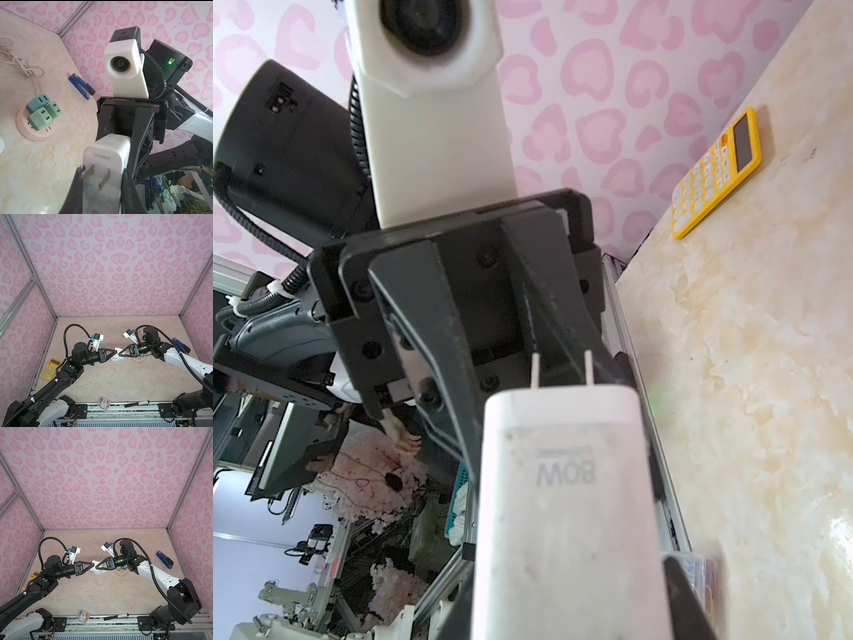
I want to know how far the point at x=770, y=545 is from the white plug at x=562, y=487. I'd say 310 millimeters.
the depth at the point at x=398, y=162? Approximately 147 millimeters.
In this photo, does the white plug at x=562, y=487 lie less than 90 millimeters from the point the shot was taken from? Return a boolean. true
